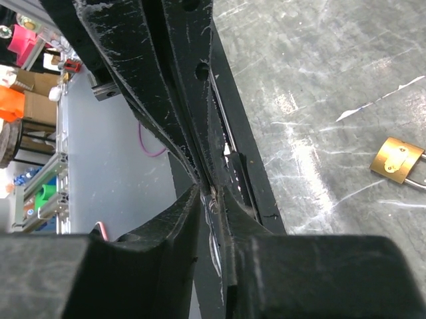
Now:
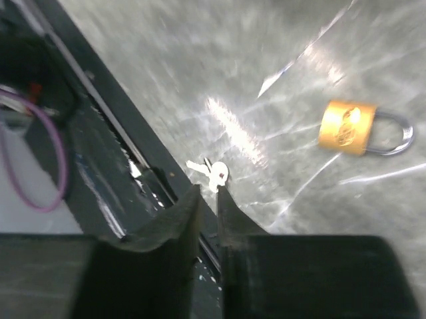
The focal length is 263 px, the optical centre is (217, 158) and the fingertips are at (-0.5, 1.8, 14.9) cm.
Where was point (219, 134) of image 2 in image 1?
[298, 140]
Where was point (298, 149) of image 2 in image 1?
[354, 167]
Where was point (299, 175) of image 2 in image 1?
[348, 186]
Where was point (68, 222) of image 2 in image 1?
[166, 173]
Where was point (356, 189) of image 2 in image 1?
[390, 209]
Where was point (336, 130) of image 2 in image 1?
[387, 160]
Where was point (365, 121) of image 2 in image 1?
[412, 159]
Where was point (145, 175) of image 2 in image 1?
[232, 155]
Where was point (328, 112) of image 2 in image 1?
[385, 145]
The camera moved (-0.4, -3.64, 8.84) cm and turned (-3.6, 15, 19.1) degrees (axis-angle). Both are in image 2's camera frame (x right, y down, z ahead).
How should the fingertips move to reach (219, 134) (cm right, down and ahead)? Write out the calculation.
Same point in image 1: (298, 140)
Lens distortion: small
With the camera's turn undone = (298, 140) rotated by (3.6, -15, -19.1) degrees = (216, 111)
Disparity in y = 111 - 134 = -23 px
Pixels from centre = 111 - 158 = -47 px
Depth = (focal length * move down - pixels from centre * move ahead) / disparity = (263 * (-3.64) - (-47) * 8.84) / (-23) = (-957.32 - (-415.48)) / (-23) = -541.84 / (-23) = 23.6 cm
Right of the camera = (x - centre x) * depth / focal length = (219 - 217) * 23.6 / 263 = 0.2 cm
Down from the camera = (y - centre y) * depth / focal length = (134 - 158) * 23.6 / 263 = -2.2 cm
Offset = (right, down, depth) - fingertips = (0.2, -2.2, 23.6) - (-0.5, 1.8, 14.9) = (0.7, -4.0, 8.7) cm
Between the fingers? no
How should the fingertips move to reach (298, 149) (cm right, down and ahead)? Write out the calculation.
Same point in image 1: (354, 167)
Lens distortion: small
With the camera's turn undone = (354, 167) rotated by (3.6, -15, -19.1) degrees = (270, 120)
Disparity in y = 120 - 149 = -29 px
Pixels from centre = 120 - 158 = -38 px
Depth = (focal length * move down - pixels from centre * move ahead) / disparity = (263 * (-3.64) - (-38) * 8.84) / (-29) = (-957.32 - (-335.92)) / (-29) = -621.4 / (-29) = 21.4 cm
Right of the camera = (x - centre x) * depth / focal length = (298 - 217) * 21.4 / 263 = 6.6 cm
Down from the camera = (y - centre y) * depth / focal length = (149 - 158) * 21.4 / 263 = -0.7 cm
Offset = (right, down, depth) - fingertips = (6.6, -0.7, 21.4) - (-0.5, 1.8, 14.9) = (7.1, -2.5, 6.5) cm
Between the fingers? no
